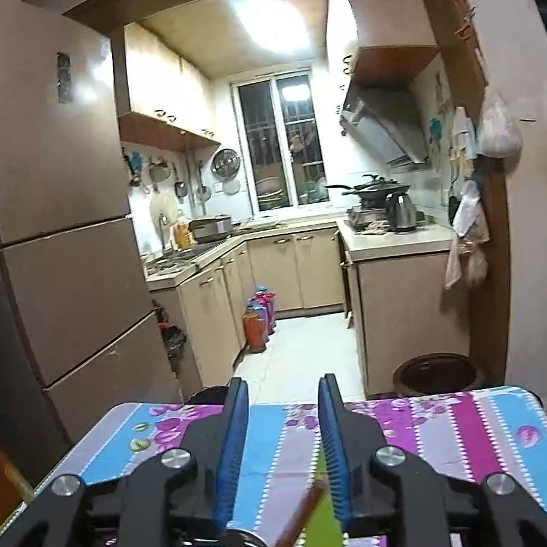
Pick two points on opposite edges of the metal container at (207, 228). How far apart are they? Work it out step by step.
True span ≈ 34.8 cm
Opposite edges: (190, 231), (232, 225)
Span in the image = √((232 − 190)² + (231 − 225)²) = 42 px
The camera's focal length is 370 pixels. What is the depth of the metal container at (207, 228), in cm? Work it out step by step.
Distance = focal length × true span ÷ span in the image = 370 × 34.8 ÷ 42 = 306.6 cm
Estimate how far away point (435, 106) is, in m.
1.565
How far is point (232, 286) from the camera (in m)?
2.531
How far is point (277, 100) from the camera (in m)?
3.172
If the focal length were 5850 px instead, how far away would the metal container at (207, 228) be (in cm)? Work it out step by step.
Distance = focal length × true span ÷ span in the image = 5850 × 34.8 ÷ 42 = 4847.1 cm
